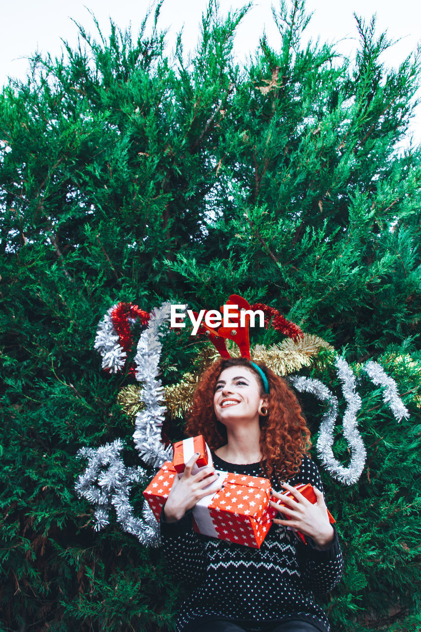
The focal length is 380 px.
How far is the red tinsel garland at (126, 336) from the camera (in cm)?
189.9
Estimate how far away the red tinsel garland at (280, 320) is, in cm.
191.7
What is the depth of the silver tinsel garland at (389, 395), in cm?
187.9
